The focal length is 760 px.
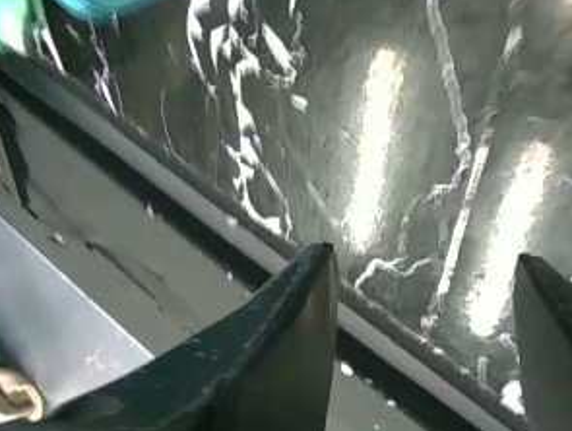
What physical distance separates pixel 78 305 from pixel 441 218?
332mm

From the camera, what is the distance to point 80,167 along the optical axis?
368 millimetres

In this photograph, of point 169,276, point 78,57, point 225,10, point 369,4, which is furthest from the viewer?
point 169,276

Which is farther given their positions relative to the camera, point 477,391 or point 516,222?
point 477,391

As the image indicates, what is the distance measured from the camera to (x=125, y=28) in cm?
27.3

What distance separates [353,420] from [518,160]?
16.2cm

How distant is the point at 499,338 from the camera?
0.698 feet

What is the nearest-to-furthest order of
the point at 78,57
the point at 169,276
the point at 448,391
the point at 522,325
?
the point at 522,325
the point at 448,391
the point at 78,57
the point at 169,276

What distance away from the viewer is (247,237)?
0.30 m

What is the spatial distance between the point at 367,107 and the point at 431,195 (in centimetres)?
2.9

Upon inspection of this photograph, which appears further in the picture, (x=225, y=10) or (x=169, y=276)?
(x=169, y=276)

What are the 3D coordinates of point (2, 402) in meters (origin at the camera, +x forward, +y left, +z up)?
(0.725, 0.242, -0.162)

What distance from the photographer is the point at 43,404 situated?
0.73m

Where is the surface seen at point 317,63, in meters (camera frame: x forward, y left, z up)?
(0.207, -0.009, 0.042)

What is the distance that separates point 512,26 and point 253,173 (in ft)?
0.42

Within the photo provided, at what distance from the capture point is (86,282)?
1.447 feet

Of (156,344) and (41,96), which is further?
(156,344)

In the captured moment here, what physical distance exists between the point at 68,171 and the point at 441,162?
0.24 meters

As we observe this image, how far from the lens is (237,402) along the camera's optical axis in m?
0.08

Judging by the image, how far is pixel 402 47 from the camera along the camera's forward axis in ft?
0.59

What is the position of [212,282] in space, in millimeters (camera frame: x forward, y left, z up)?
(329, 29, -27)

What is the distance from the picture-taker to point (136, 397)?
8.6 cm
